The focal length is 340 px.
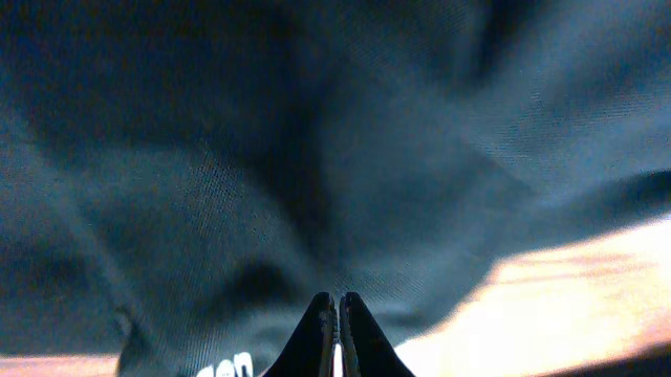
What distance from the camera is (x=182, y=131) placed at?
11.3 centimetres

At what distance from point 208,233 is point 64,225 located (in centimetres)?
5.1

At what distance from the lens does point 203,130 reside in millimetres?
115

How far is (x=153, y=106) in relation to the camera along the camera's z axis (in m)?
0.107

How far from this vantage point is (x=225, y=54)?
103 millimetres

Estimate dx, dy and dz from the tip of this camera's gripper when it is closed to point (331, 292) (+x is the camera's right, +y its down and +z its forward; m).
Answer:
(-0.002, 0.016, 0.069)

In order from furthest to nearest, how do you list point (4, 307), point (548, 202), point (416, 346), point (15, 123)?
point (416, 346) → point (548, 202) → point (4, 307) → point (15, 123)

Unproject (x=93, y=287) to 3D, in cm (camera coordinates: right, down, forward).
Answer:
(-9.8, 3.9, 13.5)

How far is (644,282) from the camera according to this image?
222 mm

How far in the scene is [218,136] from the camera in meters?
0.117

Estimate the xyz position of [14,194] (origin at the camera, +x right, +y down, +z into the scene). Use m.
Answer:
(-0.110, 0.002, 0.115)

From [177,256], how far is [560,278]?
0.212 m

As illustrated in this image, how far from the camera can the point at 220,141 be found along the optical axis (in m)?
0.119

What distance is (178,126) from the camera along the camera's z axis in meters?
0.112

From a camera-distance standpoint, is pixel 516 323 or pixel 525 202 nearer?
pixel 525 202

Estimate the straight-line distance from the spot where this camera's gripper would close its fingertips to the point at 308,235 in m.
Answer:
0.056

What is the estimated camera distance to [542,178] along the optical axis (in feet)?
0.498

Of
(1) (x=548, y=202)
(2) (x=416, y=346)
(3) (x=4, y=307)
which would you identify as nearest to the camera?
(3) (x=4, y=307)

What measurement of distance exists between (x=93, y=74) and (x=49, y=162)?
0.037 m

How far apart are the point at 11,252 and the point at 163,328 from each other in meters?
0.062

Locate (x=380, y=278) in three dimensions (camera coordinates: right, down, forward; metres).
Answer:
(0.021, 0.044, 0.170)

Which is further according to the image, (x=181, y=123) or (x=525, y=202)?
(x=525, y=202)

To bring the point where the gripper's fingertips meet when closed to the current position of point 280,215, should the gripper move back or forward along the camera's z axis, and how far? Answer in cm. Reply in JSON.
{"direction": "forward", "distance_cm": 4.5}

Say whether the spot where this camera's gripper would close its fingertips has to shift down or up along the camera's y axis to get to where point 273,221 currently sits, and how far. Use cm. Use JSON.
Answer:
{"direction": "up", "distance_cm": 2.0}

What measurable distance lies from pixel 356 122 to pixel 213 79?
0.167 ft

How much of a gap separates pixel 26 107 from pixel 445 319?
0.216 metres
